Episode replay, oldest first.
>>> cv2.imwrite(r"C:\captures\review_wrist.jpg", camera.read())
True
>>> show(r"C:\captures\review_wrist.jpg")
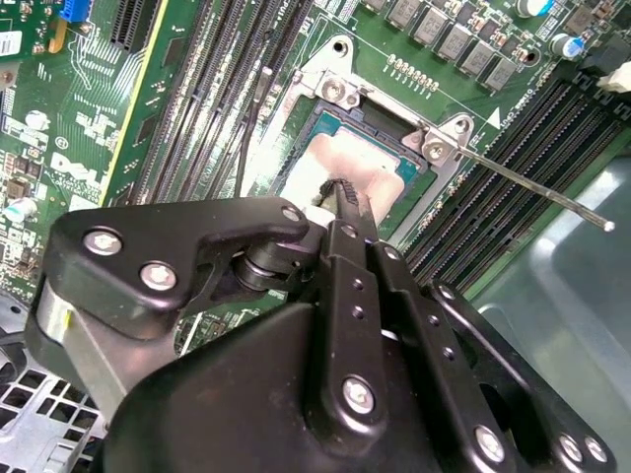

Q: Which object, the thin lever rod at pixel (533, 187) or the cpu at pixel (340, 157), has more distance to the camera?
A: The cpu.
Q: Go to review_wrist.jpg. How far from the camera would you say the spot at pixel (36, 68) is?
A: About 14.8 centimetres.
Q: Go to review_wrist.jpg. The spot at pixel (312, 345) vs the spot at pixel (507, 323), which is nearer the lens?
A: The spot at pixel (312, 345).
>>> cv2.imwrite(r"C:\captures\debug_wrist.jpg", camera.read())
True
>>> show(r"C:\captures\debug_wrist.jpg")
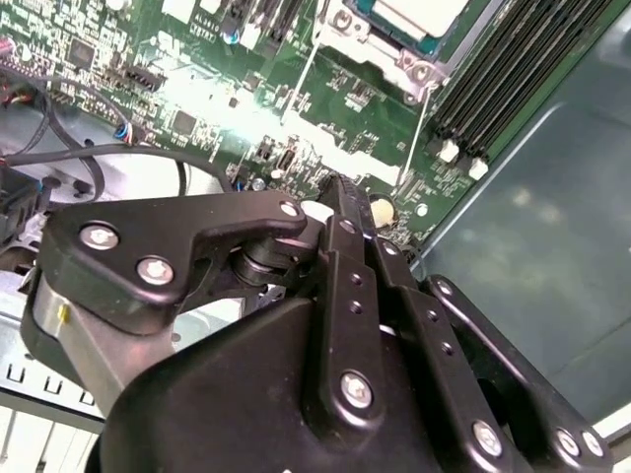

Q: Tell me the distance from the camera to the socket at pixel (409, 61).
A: About 19.5 centimetres.
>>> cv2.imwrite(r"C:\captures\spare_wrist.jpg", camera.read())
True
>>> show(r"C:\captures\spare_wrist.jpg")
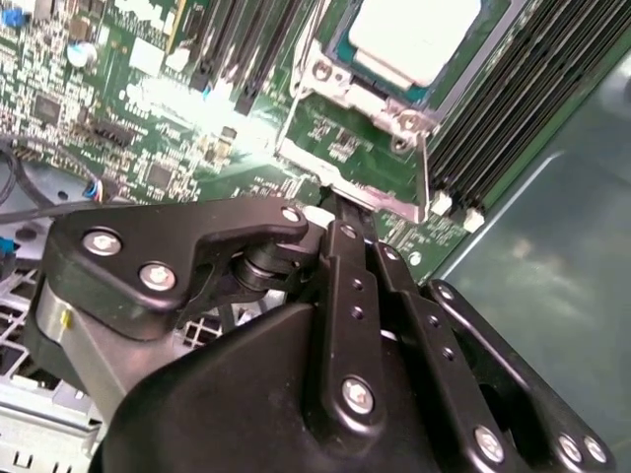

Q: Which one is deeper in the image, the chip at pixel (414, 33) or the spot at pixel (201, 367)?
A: The chip at pixel (414, 33).
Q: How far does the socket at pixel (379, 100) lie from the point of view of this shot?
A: About 17.9 centimetres.
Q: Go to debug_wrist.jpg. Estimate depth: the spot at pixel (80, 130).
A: About 23.2 centimetres.
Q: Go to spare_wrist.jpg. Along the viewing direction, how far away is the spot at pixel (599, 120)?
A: About 17.2 centimetres.
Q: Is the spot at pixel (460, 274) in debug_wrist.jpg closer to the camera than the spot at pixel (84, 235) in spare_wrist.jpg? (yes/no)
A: No.
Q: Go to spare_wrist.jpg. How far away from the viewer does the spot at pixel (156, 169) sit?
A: About 20.3 centimetres.
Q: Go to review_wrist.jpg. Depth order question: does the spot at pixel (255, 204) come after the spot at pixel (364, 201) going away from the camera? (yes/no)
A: No.
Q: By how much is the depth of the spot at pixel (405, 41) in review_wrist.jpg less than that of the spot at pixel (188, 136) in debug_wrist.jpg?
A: 8.1 centimetres.
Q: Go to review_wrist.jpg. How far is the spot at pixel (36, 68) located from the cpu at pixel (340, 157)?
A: About 12.1 centimetres.
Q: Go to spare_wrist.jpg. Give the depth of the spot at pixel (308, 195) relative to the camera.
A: About 21.1 centimetres.
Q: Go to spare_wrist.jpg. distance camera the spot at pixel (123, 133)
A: About 19.2 centimetres.
